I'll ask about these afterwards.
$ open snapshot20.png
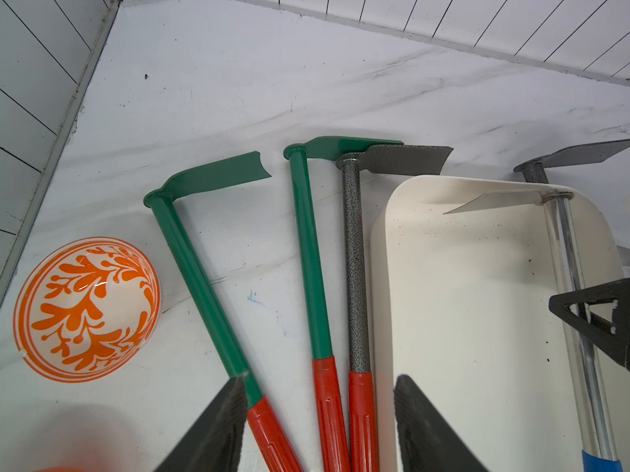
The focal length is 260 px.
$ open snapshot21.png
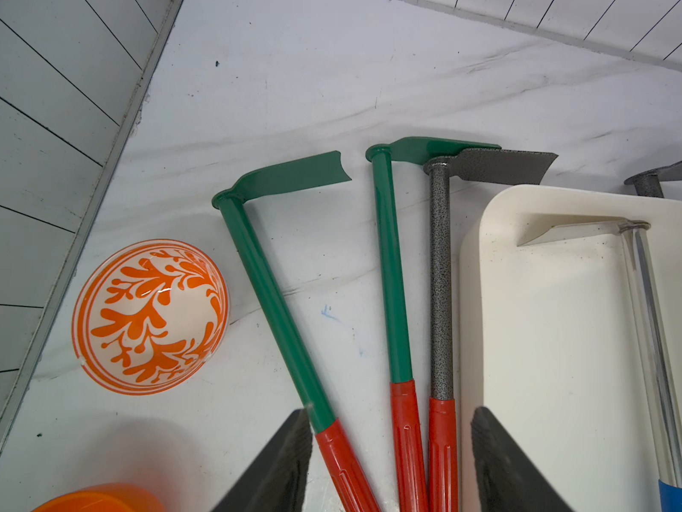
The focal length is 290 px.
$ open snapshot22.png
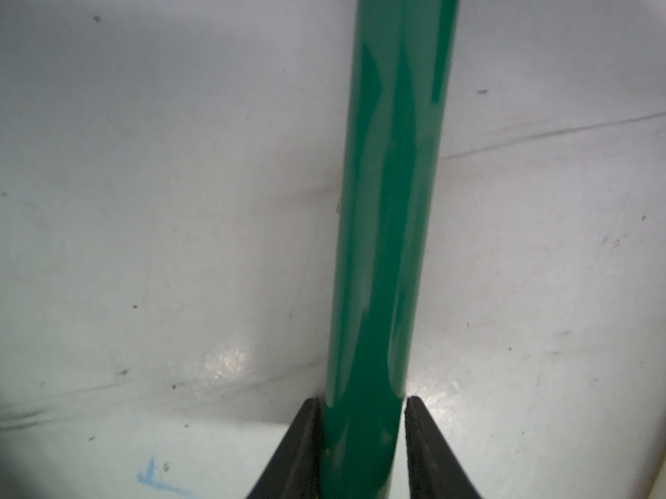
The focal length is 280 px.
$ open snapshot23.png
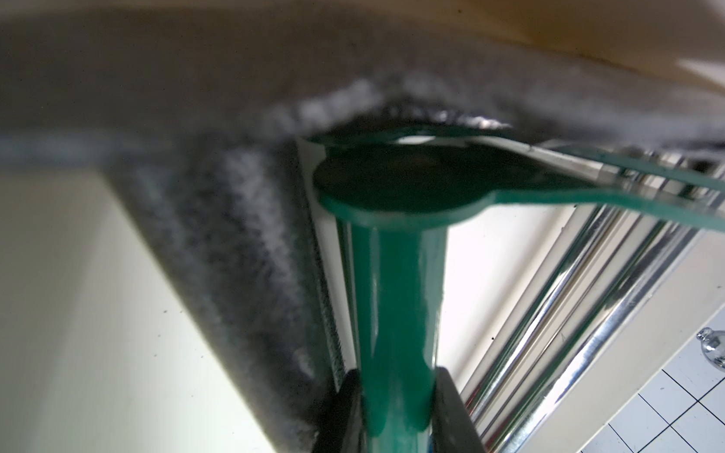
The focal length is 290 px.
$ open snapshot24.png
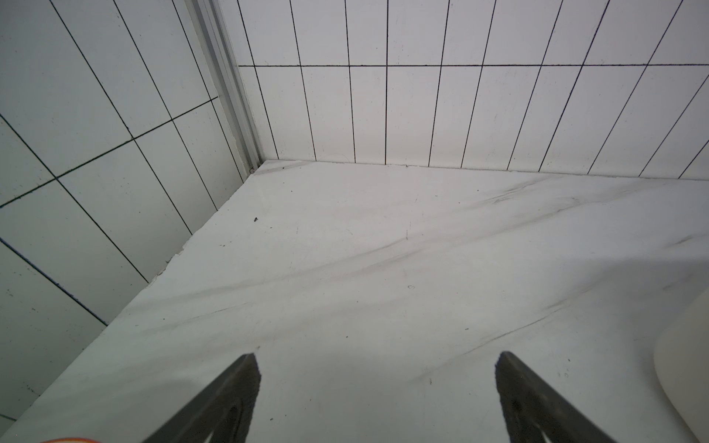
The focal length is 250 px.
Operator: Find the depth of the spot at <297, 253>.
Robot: The spot at <297, 253> appears at a camera distance of 267 mm.
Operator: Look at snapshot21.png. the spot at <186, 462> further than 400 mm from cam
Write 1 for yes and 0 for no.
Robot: 0
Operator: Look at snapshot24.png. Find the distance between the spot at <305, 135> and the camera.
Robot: The camera sees the spot at <305, 135> at a depth of 439 mm.
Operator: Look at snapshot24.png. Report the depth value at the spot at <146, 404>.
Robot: By my estimate, the spot at <146, 404> is 169 mm from the camera.
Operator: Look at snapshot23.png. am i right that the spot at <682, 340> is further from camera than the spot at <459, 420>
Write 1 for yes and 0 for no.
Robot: 1
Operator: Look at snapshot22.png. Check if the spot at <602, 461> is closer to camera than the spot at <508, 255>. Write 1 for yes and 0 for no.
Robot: 0
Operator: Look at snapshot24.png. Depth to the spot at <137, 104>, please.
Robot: In camera coordinates, the spot at <137, 104> has a depth of 278 mm.
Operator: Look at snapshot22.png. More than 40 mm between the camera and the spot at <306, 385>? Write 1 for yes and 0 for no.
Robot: 1
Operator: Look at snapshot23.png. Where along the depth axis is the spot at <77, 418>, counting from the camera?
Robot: Measured from the camera, the spot at <77, 418> is 126 mm away.
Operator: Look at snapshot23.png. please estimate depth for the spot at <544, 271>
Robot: The camera is separated from the spot at <544, 271> by 169 mm.
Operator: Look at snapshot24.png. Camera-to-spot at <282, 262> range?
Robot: The camera is separated from the spot at <282, 262> by 259 mm.
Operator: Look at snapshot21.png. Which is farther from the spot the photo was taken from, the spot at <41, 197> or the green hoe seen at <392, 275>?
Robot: Comparing the spot at <41, 197> with the green hoe seen at <392, 275>, the object at greater depth is the spot at <41, 197>.
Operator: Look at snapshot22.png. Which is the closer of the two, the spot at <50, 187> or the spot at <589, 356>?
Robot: The nearer to the camera, of the spot at <50, 187> and the spot at <589, 356>, is the spot at <50, 187>.
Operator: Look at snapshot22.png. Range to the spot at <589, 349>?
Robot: From the lens, the spot at <589, 349> is about 99 mm away.
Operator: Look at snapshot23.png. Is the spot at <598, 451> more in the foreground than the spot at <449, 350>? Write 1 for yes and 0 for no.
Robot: 0
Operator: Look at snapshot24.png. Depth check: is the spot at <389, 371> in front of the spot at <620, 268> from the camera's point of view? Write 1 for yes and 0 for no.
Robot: 1
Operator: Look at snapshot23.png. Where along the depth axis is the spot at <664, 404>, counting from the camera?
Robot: The spot at <664, 404> appears at a camera distance of 471 mm.
